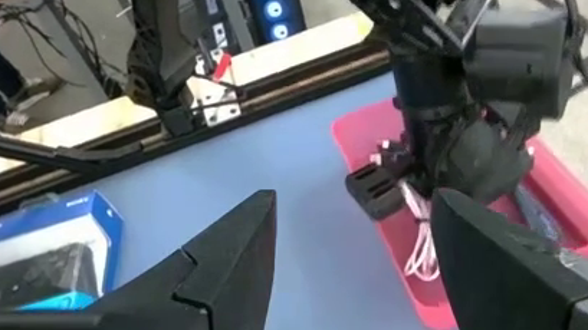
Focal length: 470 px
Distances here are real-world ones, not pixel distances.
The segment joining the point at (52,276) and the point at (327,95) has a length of 415 mm.
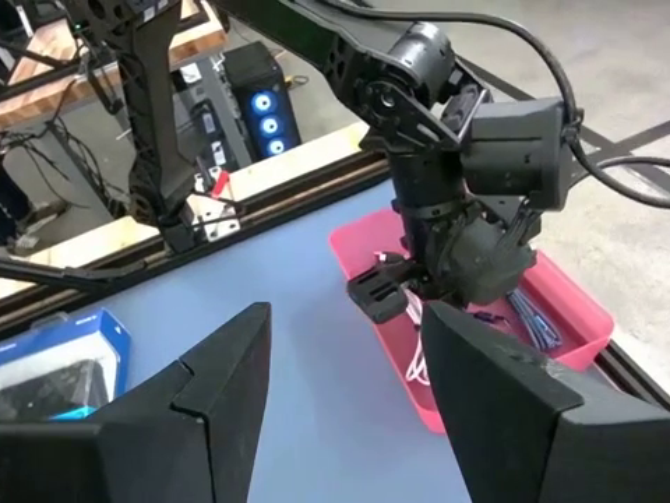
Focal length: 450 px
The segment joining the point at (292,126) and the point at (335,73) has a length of 1916 mm.
